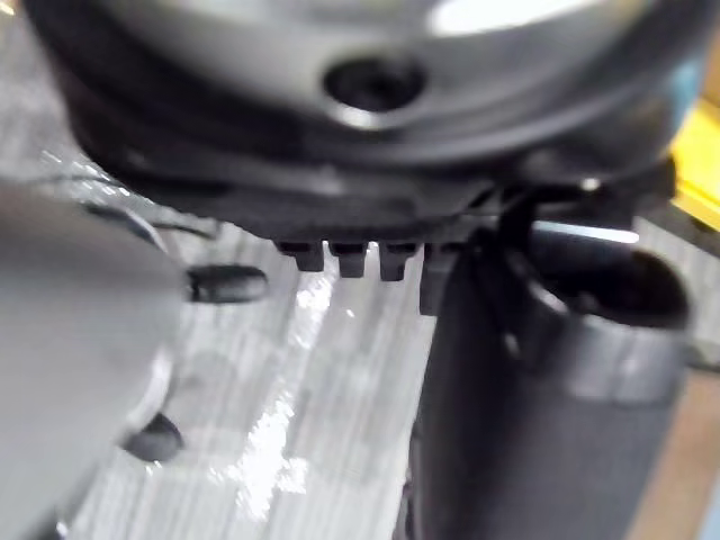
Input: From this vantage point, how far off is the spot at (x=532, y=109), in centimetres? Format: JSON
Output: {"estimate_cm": 4.9}
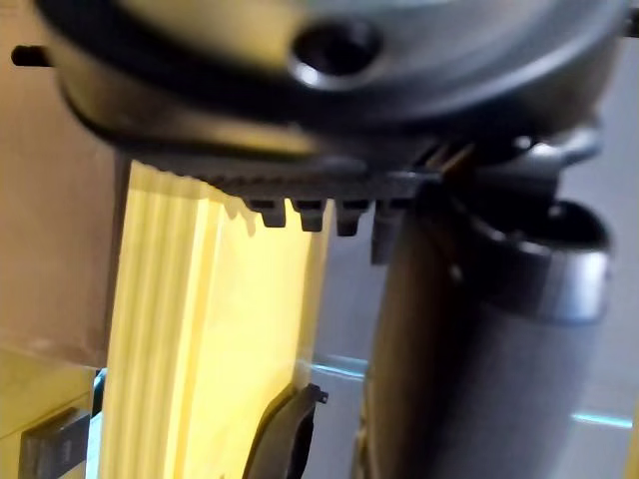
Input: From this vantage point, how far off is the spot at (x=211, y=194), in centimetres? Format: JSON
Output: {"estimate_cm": 15.5}
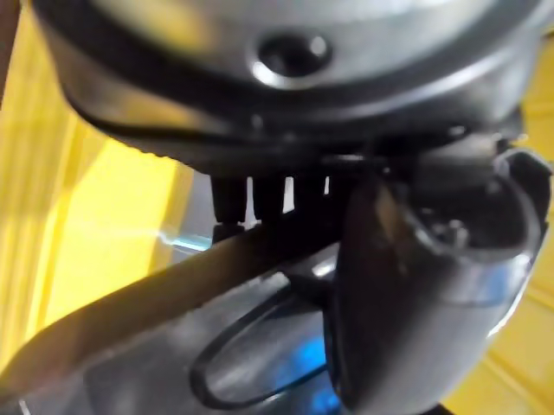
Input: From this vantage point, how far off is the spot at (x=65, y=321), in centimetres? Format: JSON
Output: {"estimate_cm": 10.1}
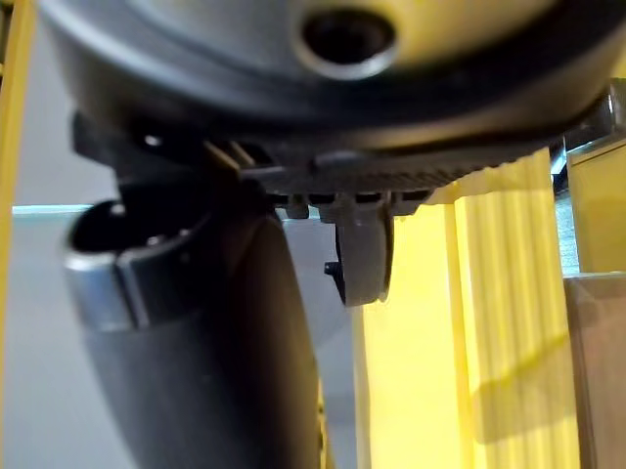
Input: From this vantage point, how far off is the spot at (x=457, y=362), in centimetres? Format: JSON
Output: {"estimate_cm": 10.7}
